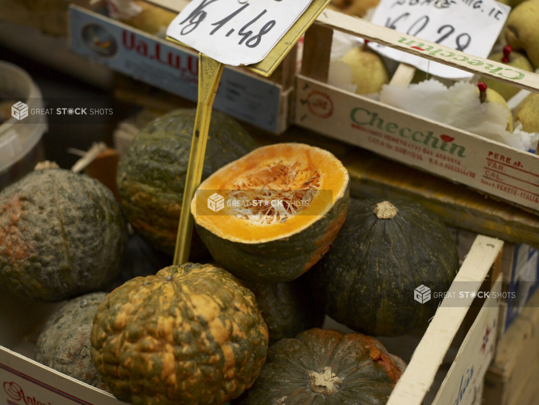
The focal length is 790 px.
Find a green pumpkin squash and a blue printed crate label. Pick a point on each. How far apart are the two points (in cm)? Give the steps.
Green pumpkin squash: at (273, 211), depth ≈ 92.7 cm
Blue printed crate label: at (171, 68), depth ≈ 119.5 cm
Gap in the image plane ≈ 26.1 cm
Depth gap = 119.5 − 92.7 = 26.8 cm
Distance = √(gap in the image plane² + depth gap²) = √(26.1² + 26.8²) = 37.4 cm
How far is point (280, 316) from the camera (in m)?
0.985
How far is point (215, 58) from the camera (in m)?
0.933
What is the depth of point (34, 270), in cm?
97.0
